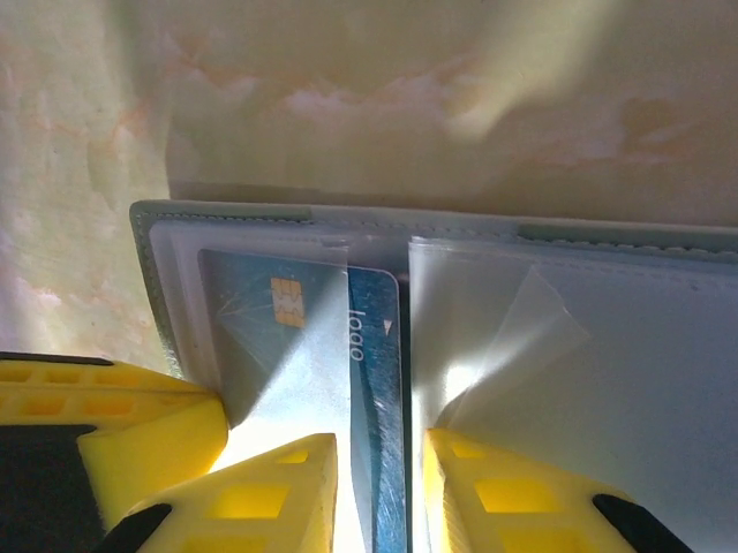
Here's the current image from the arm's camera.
Prompt: depth from camera for the surface at 231,103
Response: 103 mm

Prompt: depth from camera for the blue credit card located at 375,346
Response: 91 mm

Prompt: depth from camera for the surface at 461,99
Response: 77 mm

Prompt: depth from camera for the surface at 174,497
Response: 66 mm

Prompt: depth from camera for the surface at 630,186
Response: 68 mm

Prompt: depth from camera for the surface at 346,17
Response: 83 mm

